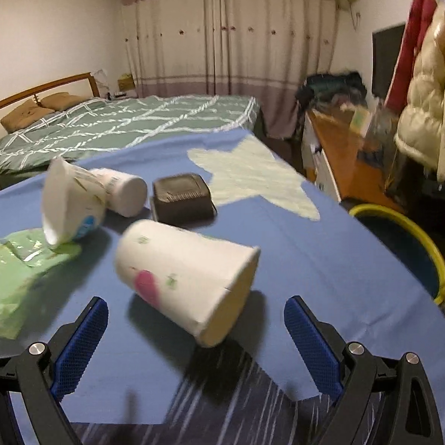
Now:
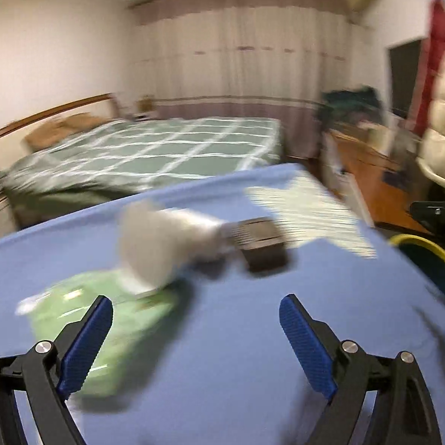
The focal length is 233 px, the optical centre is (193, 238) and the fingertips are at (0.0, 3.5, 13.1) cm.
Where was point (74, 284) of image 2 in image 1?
[7, 240]
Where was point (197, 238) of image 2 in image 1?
[113, 192]
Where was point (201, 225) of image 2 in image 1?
[118, 179]
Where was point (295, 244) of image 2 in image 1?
[224, 200]
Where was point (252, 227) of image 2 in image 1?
[174, 181]
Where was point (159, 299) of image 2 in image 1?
[66, 249]
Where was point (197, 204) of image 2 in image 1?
[133, 165]
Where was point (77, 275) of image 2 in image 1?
[14, 233]
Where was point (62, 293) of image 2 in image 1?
out of view
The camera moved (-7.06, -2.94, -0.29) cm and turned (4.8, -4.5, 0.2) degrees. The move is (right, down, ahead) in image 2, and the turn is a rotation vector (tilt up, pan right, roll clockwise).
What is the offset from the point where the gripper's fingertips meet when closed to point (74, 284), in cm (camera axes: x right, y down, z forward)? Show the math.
Match in image 1: (7, 240)
Lens distortion: too large to triangulate
Depth ≈ 22.3 cm
Right of the camera ≈ -12.7 cm
Down from the camera ≈ 4.9 cm
Offset = (right, down, depth) - fingertips = (-12.7, 4.9, 22.3) - (0.0, 3.5, 13.1) = (-12.7, 1.4, 9.2) cm
Would closing now pinch that exact spot? no
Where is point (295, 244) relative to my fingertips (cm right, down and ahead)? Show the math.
Match in image 1: (224, 200)
Lens distortion: too large to triangulate
Depth ≈ 28.0 cm
Right of the camera ≈ 13.2 cm
Down from the camera ≈ 0.7 cm
Offset = (right, down, depth) - fingertips = (13.2, 0.7, 28.0) - (0.0, 3.5, 13.1) = (13.2, -2.8, 14.9) cm
Would closing now pinch that exact spot? no
